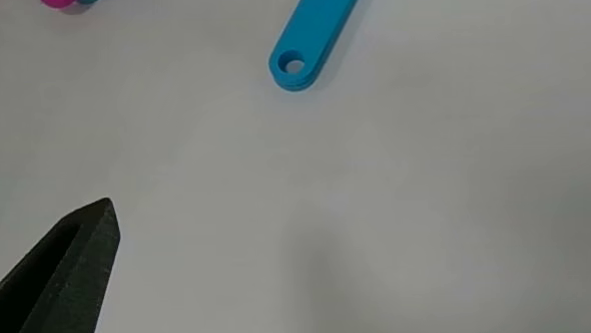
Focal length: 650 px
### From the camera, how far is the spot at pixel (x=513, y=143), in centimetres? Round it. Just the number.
23

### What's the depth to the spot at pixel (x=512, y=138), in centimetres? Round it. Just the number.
23

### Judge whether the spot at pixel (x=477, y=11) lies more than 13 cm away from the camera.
yep

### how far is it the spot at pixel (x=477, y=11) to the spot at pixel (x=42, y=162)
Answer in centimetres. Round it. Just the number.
17

